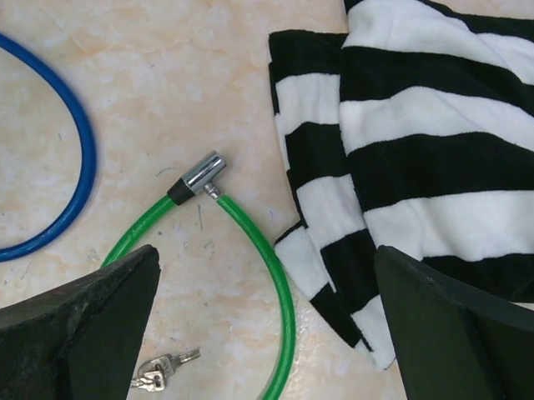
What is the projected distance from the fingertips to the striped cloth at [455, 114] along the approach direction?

179 mm

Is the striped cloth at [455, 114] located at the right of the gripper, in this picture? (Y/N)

Y

